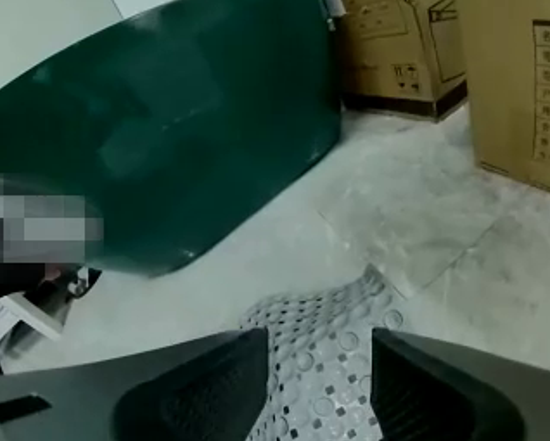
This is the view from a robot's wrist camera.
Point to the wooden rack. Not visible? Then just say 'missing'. missing
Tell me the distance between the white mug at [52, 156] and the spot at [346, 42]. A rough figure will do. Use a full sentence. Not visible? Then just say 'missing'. missing
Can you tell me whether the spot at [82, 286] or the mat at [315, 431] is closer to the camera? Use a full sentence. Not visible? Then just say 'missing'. In the comparison between the spot at [82, 286] and the mat at [315, 431], the closer to the camera is the mat at [315, 431].
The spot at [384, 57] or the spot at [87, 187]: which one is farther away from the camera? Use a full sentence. When the spot at [384, 57] and the spot at [87, 187] are compared by camera distance, the farther is the spot at [384, 57].
